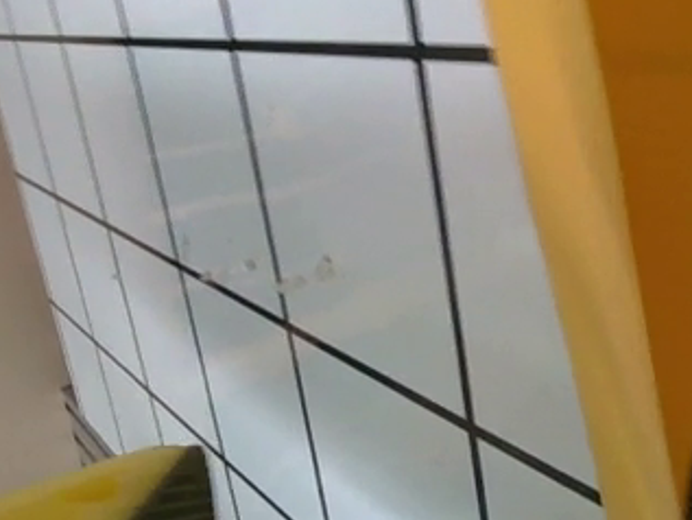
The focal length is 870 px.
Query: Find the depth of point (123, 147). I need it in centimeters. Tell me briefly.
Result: Around 41.1 centimeters.
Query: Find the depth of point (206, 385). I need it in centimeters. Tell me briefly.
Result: Around 41.8 centimeters.
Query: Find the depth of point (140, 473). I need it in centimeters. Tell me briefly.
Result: Around 8.6 centimeters.
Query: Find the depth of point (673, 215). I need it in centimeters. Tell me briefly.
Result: Around 15.0 centimeters.
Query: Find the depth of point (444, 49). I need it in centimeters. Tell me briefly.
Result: Around 18.9 centimeters.
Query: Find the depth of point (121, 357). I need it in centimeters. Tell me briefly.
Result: Around 54.4 centimeters.
